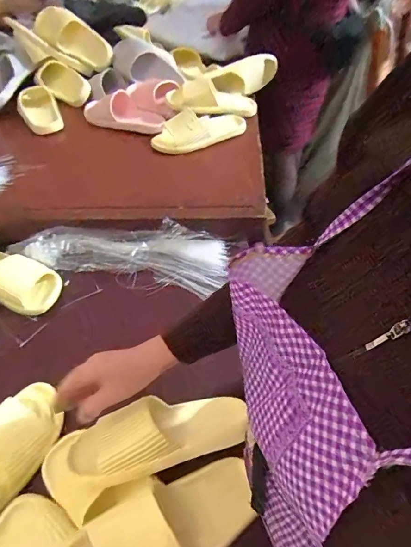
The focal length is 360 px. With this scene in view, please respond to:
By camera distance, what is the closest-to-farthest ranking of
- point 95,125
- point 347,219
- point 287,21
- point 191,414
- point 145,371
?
point 347,219, point 145,371, point 191,414, point 95,125, point 287,21

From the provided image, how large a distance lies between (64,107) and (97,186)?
12.12 inches

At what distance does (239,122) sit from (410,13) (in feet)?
3.69

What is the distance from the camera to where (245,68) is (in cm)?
103.8

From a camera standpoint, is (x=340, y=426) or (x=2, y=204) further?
(x=2, y=204)

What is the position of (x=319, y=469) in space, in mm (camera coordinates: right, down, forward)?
(70, 121, 217)

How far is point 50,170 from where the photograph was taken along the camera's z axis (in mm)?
896

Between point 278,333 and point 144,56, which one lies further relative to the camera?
point 144,56

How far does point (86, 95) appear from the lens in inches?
42.41

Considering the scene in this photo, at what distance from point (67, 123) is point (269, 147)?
0.79m

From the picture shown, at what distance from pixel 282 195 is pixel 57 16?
1039mm

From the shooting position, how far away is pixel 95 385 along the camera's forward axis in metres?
0.43

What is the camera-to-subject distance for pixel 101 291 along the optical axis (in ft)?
2.41

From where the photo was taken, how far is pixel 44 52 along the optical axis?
106.6 centimetres

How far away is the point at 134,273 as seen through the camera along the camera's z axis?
730mm

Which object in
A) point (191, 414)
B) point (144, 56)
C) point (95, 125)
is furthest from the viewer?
point (144, 56)

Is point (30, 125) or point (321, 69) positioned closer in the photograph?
point (30, 125)

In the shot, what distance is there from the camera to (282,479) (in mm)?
253

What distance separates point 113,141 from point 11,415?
2.332 feet

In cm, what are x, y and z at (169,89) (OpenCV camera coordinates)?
(-10.0, -51.5, 101.4)

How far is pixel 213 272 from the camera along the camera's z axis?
729 mm

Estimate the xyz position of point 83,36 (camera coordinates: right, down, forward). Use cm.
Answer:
(-36.4, -70.5, 108.7)

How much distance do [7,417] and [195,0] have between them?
1987 mm
